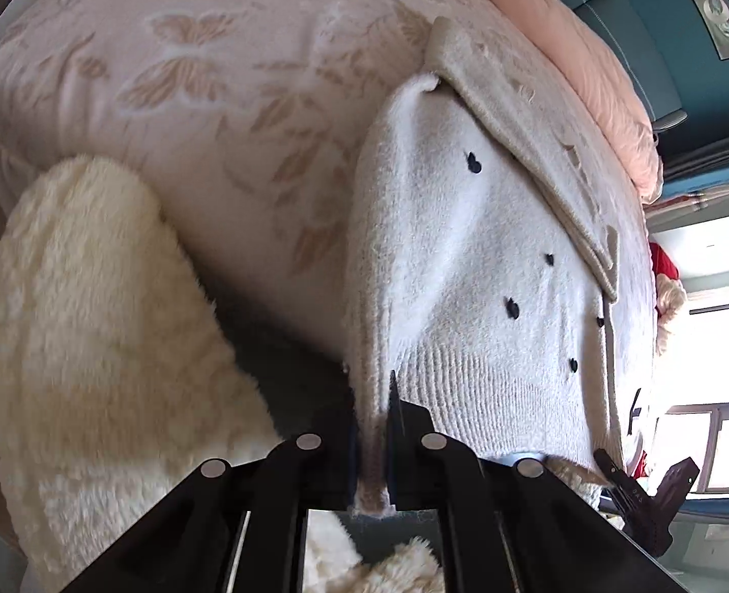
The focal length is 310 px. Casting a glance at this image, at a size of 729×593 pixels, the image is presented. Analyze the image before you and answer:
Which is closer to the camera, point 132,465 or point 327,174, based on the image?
point 132,465

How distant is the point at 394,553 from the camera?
7.19 inches

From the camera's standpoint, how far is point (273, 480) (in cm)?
6.7

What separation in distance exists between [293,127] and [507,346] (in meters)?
0.230

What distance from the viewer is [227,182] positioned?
0.159 m

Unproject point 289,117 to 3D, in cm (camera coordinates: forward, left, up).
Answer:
(18.0, 5.0, 11.9)

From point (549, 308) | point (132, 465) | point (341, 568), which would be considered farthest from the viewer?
point (549, 308)

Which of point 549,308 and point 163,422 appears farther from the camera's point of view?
point 549,308

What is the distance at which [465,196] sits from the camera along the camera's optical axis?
0.239 metres

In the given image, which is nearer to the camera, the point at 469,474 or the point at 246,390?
the point at 469,474

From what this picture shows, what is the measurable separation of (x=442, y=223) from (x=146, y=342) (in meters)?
0.198

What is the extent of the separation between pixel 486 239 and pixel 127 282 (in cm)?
26.1

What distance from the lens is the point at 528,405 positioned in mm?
238

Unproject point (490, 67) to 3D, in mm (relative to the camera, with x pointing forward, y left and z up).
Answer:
(343, -183, 338)

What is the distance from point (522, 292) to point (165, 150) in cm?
30.1

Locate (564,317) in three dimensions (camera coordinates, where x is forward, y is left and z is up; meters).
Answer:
(0.316, -0.237, -0.024)

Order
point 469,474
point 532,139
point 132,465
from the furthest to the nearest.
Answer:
point 532,139 → point 132,465 → point 469,474

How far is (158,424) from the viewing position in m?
0.123

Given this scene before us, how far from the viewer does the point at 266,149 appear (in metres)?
0.171

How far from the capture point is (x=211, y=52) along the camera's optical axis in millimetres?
152

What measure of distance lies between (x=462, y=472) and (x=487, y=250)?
0.213 metres

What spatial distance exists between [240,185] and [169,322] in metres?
0.086

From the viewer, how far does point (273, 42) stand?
0.584ft
